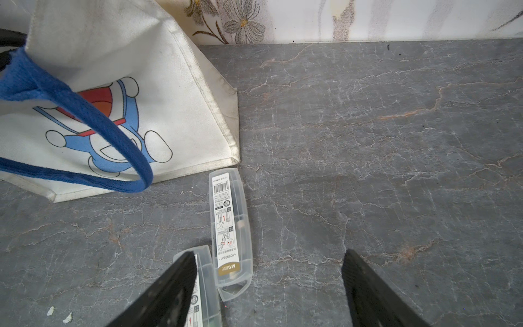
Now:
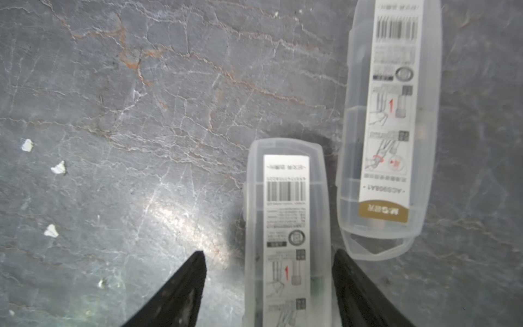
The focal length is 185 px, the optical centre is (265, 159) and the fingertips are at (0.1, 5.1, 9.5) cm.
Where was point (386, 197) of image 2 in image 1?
[229, 260]
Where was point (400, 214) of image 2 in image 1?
[236, 266]
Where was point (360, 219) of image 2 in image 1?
[220, 276]
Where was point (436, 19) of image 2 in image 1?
[237, 176]
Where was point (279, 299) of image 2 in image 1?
out of view
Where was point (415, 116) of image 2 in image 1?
[234, 219]
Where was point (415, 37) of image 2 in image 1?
[228, 187]
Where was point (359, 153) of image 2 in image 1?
[215, 244]
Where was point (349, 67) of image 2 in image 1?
[210, 206]
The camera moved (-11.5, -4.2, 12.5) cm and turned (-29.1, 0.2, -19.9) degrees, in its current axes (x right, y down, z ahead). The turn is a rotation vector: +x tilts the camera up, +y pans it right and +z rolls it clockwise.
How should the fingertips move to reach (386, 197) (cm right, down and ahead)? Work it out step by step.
In image 1: (229, 260)
Lens distortion: small
Corrected for the turn = (229, 260) rotated by (29.1, -0.2, 19.9) degrees = (219, 143)
Parallax in x = 219 − 386 = -167 px
Pixels from centre = 219 − 265 = -46 px
Depth = (focal length × move right − pixels from centre × move ahead) / parallax = (185 × (-11.5) − (-46) × 12.5) / (-167) = (-2127.5 − (-575)) / (-167) = -1552.5 / (-167) = 9.3 cm
Right of the camera = (x − centre x) × depth / focal length = (386 − 265) × 9.3 / 185 = 6.1 cm
Down from the camera = (y − centre y) × depth / focal length = (197 − 159) × 9.3 / 185 = 1.9 cm
From the fingertips = (right, down, depth) − fingertips = (6.1, 1.9, 9.3) − (0.1, 5.1, 9.5) = (6.0, -3.2, -0.2) cm
Is that point where the fingertips would close? no
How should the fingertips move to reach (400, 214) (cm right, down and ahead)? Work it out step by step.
In image 1: (236, 266)
Lens distortion: small
Corrected for the turn = (236, 266) rotated by (29.1, -0.2, 19.9) degrees = (224, 150)
Parallax in x = 224 − 400 = -176 px
Pixels from centre = 224 − 265 = -41 px
Depth = (focal length × move right − pixels from centre × move ahead) / parallax = (185 × (-11.5) − (-41) × 12.5) / (-176) = (-2127.5 − (-512.5)) / (-176) = -1615 / (-176) = 9.2 cm
Right of the camera = (x − centre x) × depth / focal length = (400 − 265) × 9.2 / 185 = 6.7 cm
Down from the camera = (y − centre y) × depth / focal length = (214 − 159) × 9.2 / 185 = 2.7 cm
From the fingertips = (right, down, depth) − fingertips = (6.7, 2.7, 9.2) − (0.1, 5.1, 9.5) = (6.6, -2.4, -0.3) cm
Is that point where the fingertips would close? no
